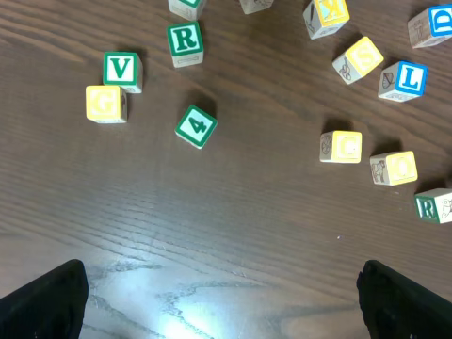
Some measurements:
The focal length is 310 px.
* **the green block seen at (196,126) camera range:** 28.3 centimeters
* **the green block seen at (196,126) measured width:** 2.8 centimeters
* **the green-lettered block seen at (184,33) physical width:** 3.0 centimeters
* **sensor-to-green-lettered block seen at (184,33) distance:** 28.1 centimeters
